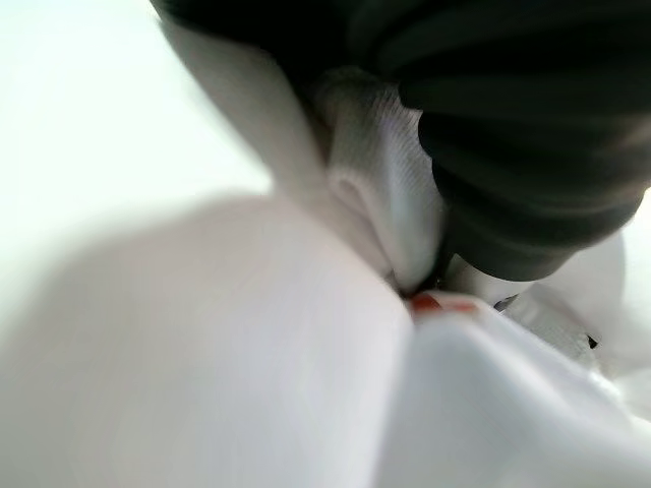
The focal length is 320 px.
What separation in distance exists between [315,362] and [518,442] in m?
0.060

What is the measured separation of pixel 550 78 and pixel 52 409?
16.3cm

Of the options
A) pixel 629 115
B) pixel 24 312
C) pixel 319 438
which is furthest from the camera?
pixel 24 312

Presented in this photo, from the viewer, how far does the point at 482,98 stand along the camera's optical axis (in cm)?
7.3

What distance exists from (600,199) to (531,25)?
47 mm

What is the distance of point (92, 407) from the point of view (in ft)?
0.323

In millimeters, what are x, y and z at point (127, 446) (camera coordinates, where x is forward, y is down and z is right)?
(75, 44, -48)

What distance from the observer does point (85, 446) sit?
91 mm

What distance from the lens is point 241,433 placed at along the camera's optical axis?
0.080 metres

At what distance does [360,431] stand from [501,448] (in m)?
0.039

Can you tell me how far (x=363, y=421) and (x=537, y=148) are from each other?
0.084 m

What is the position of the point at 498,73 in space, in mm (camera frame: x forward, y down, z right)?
(68, -40, 35)

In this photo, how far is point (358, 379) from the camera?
9.4 centimetres

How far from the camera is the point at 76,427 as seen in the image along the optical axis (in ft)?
0.318

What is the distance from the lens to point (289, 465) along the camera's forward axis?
0.081m

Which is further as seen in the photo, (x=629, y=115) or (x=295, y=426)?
(x=295, y=426)

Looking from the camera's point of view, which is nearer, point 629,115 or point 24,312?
point 629,115

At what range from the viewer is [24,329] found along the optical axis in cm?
10.5

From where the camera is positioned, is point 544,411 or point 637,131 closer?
point 637,131

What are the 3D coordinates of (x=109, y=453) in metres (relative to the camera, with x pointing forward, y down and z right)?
(0.082, 0.050, -0.058)

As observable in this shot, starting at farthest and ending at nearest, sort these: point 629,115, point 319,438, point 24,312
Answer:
point 24,312
point 319,438
point 629,115

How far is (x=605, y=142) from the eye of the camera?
6.9cm
